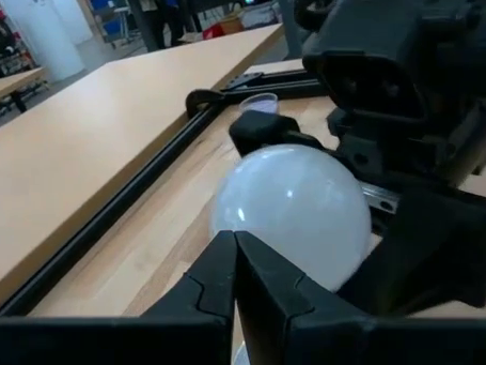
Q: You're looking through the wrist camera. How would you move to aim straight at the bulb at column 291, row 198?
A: Needs 2.2 centimetres to the right and 0.8 centimetres up to point at the bulb at column 291, row 198.
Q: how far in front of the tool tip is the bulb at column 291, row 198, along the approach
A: 2.0 centimetres from the fingertips.
